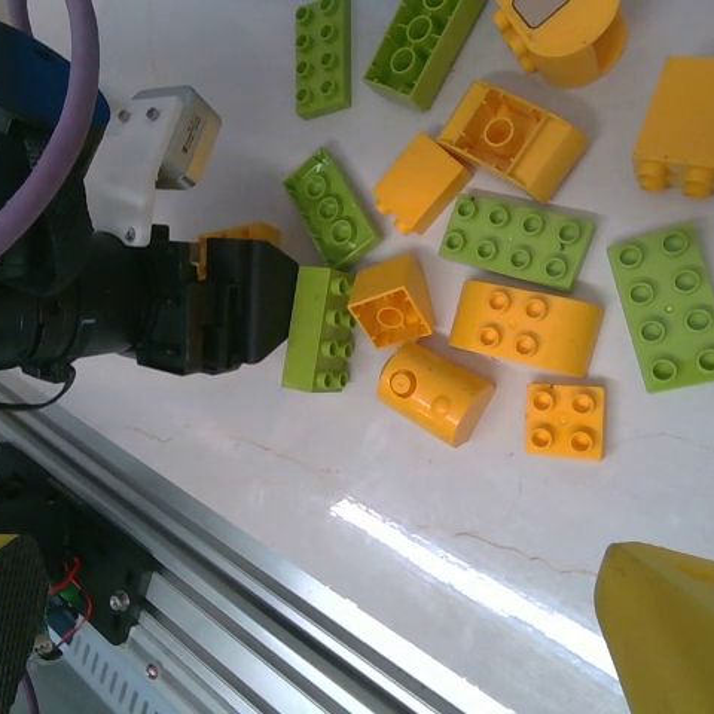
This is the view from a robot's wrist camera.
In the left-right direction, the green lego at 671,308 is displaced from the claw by 14.2 centimetres right.
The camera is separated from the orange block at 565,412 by 25.2 centimetres.
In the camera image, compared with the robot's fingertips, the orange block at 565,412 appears higher.
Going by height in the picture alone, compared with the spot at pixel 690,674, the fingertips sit higher.
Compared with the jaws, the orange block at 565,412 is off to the right.
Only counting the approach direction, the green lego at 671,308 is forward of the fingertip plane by 14.8 centimetres.
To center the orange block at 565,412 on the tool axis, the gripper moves 10.8 centimetres right and 6.2 centimetres down.
